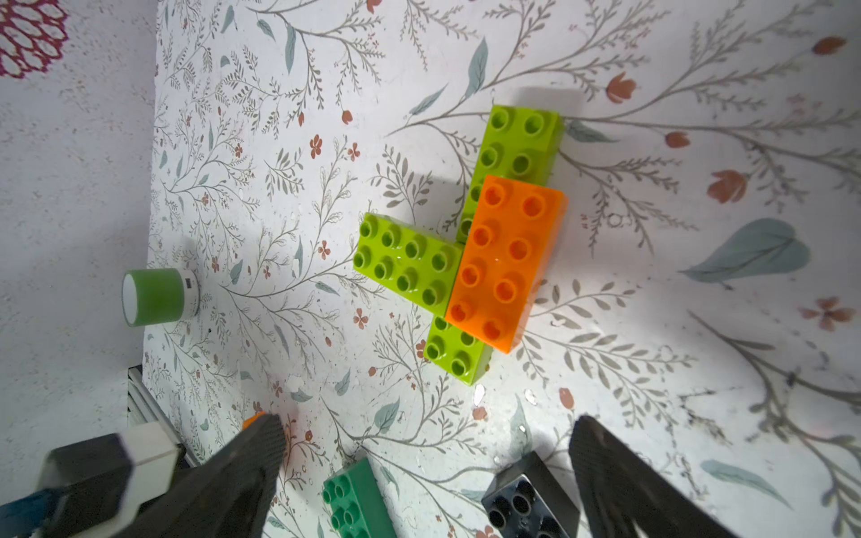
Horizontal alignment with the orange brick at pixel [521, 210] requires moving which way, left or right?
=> right
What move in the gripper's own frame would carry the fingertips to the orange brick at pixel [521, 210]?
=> 3.5 centimetres to the right, 5.3 centimetres up, 5.0 centimetres forward
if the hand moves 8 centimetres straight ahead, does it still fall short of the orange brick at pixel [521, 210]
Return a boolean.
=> false
